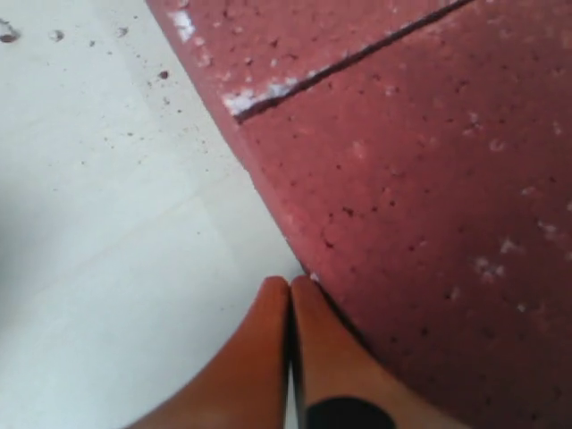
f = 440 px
0.048 m — is the point at <411, 272> closer than that to the camera? -> No
Any idea how far the point at <169, 290> is from the point at <505, 163> in metres? -> 0.102 m
Range to the point at <420, 98> in metres? -> 0.103 m
Is the point at <105, 201> nearer the camera than the point at <505, 163> is? -> No
Find the depth of the point at <272, 387>. In metres, please. -> 0.069 m
